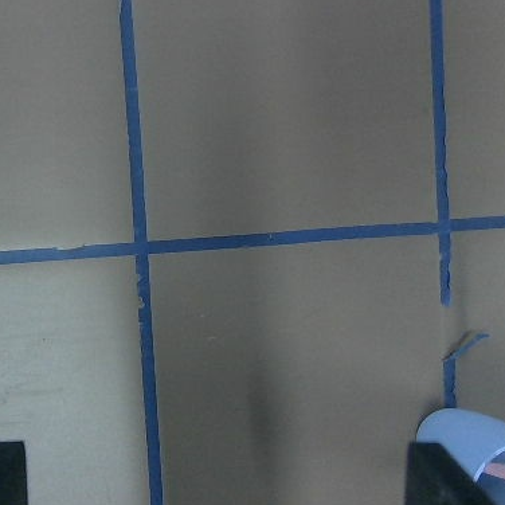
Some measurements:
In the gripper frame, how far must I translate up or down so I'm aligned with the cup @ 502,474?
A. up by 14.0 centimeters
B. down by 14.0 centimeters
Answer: B
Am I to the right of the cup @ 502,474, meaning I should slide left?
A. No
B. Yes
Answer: A
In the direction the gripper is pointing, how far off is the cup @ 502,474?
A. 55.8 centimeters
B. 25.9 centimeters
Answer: B
